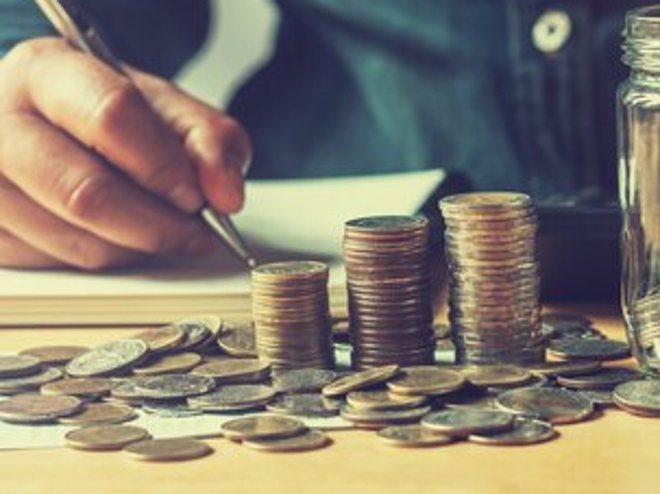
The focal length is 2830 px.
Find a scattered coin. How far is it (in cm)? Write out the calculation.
Location: (547, 403)
Endpoints: (497, 399), (595, 410)
Apparent size = sqrt((595 - 497)^2 + (410 - 399)^2) = 99 px
True size: about 2.4 cm
Distance from the camera = focal length * true size / apparent size = 2830 * 2.4 / 99 = 68.6 cm
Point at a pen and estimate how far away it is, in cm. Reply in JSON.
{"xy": [86, 42], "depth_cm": 86.8}
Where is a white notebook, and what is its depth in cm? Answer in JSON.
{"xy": [166, 279], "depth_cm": 81.6}
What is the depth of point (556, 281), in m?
0.807
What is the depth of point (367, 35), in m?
1.060
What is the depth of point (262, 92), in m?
1.100
